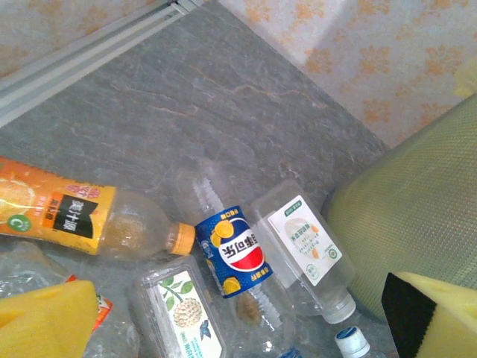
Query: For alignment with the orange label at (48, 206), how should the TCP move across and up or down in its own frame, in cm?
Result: 14.9 left; 4.7 down
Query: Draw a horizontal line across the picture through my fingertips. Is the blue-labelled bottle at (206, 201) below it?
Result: no
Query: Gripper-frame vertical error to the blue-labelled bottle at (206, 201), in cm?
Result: 7.6 down
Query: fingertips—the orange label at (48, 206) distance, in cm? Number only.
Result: 20.0
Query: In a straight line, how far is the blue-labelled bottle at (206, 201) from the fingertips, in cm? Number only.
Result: 20.4
